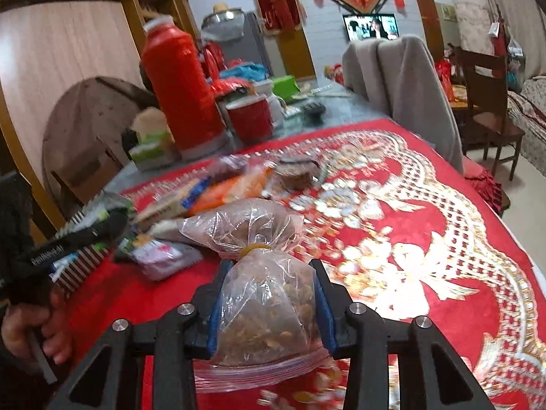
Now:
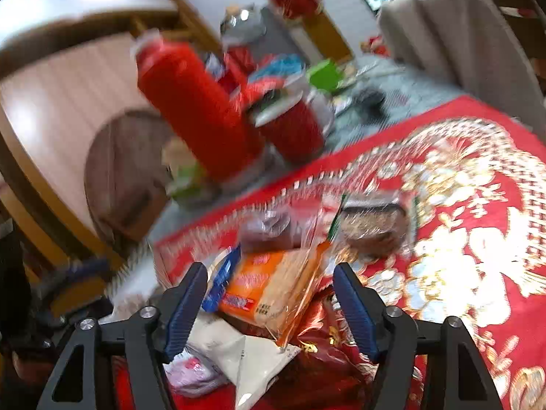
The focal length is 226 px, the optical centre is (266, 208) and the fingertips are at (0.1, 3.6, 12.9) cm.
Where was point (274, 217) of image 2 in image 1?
[236, 158]
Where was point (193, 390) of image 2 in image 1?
[162, 269]
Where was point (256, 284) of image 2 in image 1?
[220, 192]
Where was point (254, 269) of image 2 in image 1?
[218, 187]
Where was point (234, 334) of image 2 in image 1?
[204, 217]
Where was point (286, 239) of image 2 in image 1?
[243, 171]
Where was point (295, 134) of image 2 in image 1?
[252, 122]
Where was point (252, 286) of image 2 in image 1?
[216, 194]
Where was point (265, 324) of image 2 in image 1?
[229, 204]
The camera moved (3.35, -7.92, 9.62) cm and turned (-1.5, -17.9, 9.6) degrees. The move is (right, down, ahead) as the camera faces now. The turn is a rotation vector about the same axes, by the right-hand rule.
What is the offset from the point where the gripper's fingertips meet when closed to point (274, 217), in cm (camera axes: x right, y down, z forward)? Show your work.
In image 1: (236, 158)
Lens distortion: small
Corrected for the turn = (236, 158) rotated by (1.5, 17.9, -9.6) degrees = (298, 151)
Shift in y = 151 - 217 = -66 px
Pixels from centre = 151 - 208 = -57 px
Depth = (focal length * move down - pixels from centre * move ahead) / shift = (226 * (-7.92) - (-57) * 9.62) / (-66) = (-1789.92 - (-548.34)) / (-66) = -1241.58 / (-66) = 18.8 cm
Right of the camera = (x - centre x) * depth / focal length = (274 - 266) * 18.8 / 226 = 0.7 cm
Down from the camera = (y - centre y) * depth / focal length = (217 - 208) * 18.8 / 226 = 0.7 cm
Offset = (right, down, depth) - fingertips = (0.7, 0.7, 18.8) - (0.1, 3.6, 12.9) = (0.6, -2.9, 5.9) cm
Between the fingers? no
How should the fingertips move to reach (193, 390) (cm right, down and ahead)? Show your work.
In image 1: (162, 269)
Lens distortion: too large to triangulate
Depth by eye: about 13.2 cm
Right of the camera: about -5.9 cm
Down from the camera: about 14.7 cm
Offset = (right, down, depth) - fingertips = (-5.9, 14.7, 13.2) - (0.1, 3.6, 12.9) = (-6.0, 11.1, 0.3) cm
Between the fingers? no
